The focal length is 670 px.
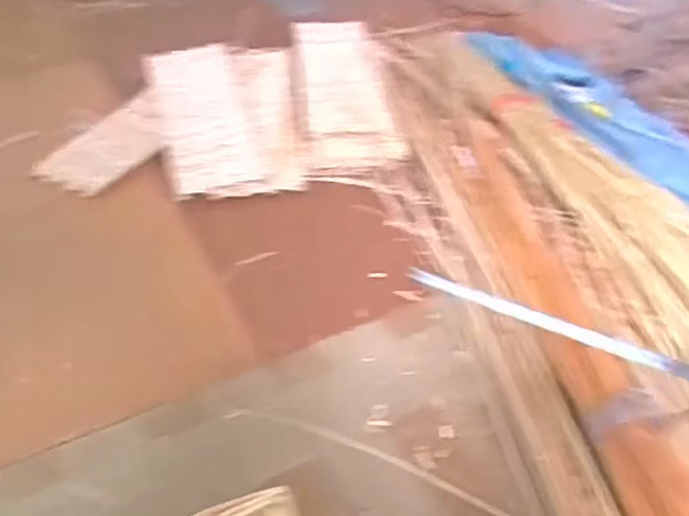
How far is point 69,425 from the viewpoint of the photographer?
105.9cm

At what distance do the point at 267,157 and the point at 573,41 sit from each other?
791 millimetres

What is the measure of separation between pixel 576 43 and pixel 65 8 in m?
1.54

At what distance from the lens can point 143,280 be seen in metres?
1.16

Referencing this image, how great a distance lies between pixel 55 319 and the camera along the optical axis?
107.2cm

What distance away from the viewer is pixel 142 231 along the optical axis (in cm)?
117.1

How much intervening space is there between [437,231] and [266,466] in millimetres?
520

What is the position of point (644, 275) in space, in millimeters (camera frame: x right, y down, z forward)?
(465, 27, 1040)

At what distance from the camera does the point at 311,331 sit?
3.370 feet

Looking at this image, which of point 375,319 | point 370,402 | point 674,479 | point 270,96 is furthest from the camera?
point 270,96

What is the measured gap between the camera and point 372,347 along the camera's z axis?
3.352 ft

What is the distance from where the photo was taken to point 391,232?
3.930 ft

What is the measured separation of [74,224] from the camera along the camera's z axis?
1110mm

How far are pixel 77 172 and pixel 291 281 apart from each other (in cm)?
52.9

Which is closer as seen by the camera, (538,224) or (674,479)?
(674,479)

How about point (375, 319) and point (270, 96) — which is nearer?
point (375, 319)

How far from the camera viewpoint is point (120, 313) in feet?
3.73

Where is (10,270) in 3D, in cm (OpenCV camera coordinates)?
(-51.4, 1.9, 103.1)

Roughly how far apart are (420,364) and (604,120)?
66.8 cm

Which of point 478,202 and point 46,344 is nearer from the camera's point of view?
point 46,344

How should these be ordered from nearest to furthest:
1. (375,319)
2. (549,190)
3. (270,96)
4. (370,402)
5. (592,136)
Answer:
(370,402) → (375,319) → (549,190) → (592,136) → (270,96)

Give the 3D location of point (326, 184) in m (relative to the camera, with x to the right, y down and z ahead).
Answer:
(-0.034, -0.140, 1.281)

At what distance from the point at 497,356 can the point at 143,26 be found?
1694mm
